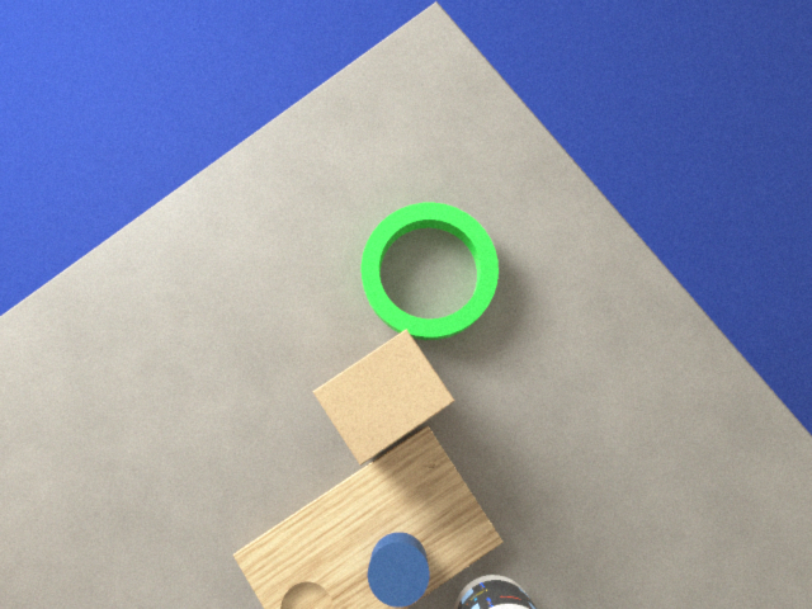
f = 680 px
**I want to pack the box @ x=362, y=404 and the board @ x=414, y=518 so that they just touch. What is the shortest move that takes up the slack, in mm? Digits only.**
5

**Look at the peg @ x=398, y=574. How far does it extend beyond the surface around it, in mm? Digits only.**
39

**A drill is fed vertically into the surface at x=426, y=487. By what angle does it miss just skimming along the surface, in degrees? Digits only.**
90

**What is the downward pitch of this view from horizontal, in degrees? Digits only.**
81

